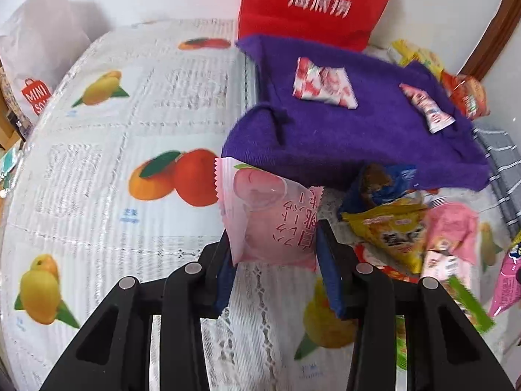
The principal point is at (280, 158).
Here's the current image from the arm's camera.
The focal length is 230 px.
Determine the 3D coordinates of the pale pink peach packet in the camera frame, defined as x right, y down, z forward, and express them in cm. (-0.4, 1.9, 11.3)
